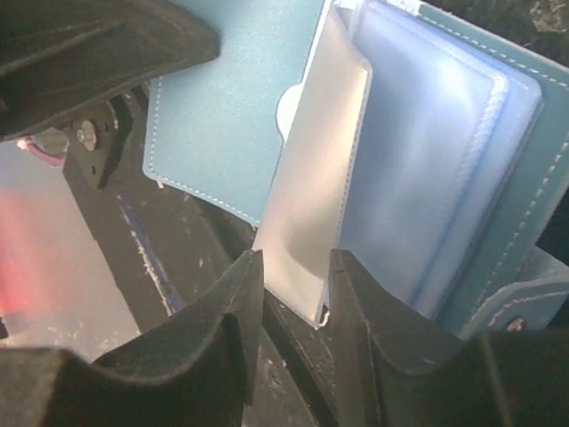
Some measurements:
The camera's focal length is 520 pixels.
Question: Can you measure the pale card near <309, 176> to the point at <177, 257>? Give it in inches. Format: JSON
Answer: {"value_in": 6.2}

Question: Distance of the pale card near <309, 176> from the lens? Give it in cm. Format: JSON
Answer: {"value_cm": 15.6}

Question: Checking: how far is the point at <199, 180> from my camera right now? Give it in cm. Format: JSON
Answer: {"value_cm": 21.7}

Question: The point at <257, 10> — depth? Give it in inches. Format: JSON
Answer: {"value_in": 7.0}

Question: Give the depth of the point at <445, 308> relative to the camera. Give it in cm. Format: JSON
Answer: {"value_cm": 14.8}

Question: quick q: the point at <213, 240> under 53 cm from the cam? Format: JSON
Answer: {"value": true}

